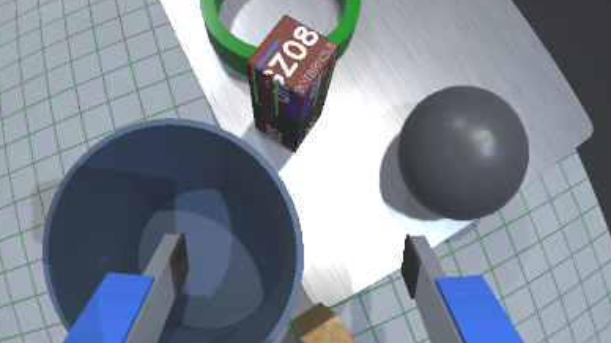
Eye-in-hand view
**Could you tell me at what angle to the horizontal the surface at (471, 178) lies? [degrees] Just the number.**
38

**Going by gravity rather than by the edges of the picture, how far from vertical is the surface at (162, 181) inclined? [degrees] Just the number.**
6

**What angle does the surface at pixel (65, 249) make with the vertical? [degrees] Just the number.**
3

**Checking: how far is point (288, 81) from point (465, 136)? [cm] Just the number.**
7.8

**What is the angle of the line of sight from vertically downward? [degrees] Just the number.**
13

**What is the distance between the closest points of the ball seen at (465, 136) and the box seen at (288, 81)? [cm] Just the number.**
4.1

